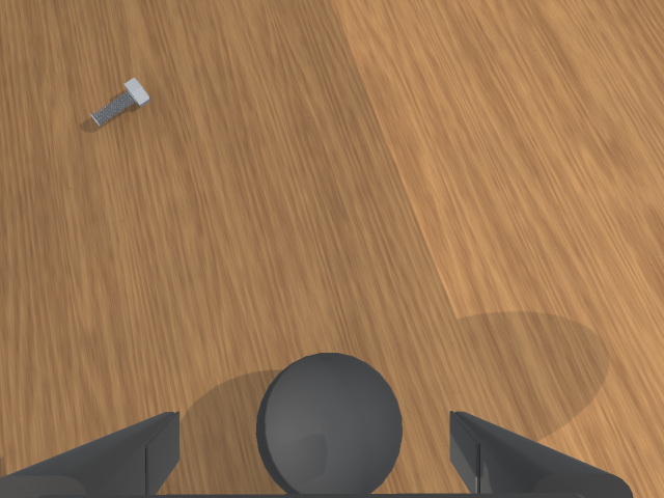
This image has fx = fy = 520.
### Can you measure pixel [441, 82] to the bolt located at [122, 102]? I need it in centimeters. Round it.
20 cm.

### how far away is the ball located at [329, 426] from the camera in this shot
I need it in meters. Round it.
0.21 m.

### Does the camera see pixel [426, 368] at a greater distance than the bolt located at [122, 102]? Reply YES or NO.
NO.

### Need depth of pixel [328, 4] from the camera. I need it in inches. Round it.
14 in.

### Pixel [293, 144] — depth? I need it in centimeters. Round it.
33 cm.

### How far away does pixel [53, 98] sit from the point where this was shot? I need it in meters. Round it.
0.35 m.

